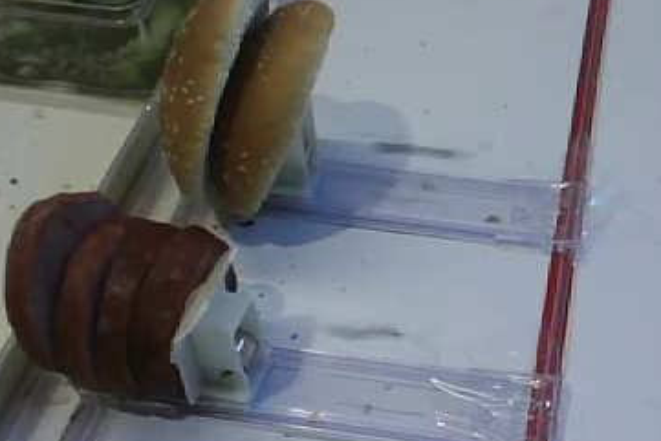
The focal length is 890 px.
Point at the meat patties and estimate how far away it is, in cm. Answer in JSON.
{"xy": [110, 299], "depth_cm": 29.2}
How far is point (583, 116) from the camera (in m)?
0.437
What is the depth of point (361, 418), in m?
0.334
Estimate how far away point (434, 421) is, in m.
0.333
